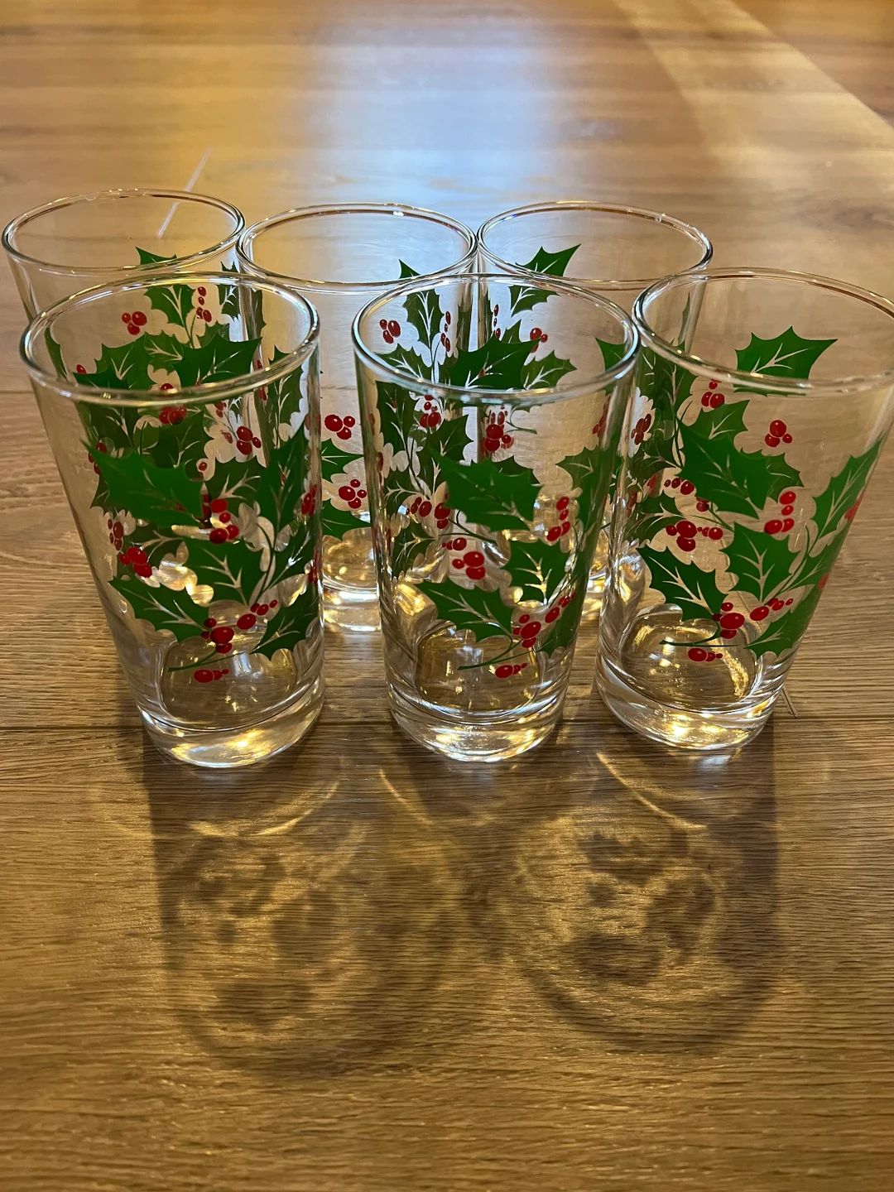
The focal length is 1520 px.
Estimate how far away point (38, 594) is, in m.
0.493
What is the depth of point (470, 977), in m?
0.379
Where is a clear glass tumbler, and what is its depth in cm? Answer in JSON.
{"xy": [197, 498], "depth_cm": 38.3}
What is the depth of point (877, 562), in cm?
51.0
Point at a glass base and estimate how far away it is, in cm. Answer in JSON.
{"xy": [237, 739], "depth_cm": 43.1}
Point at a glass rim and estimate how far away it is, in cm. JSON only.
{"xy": [189, 390], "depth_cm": 36.5}
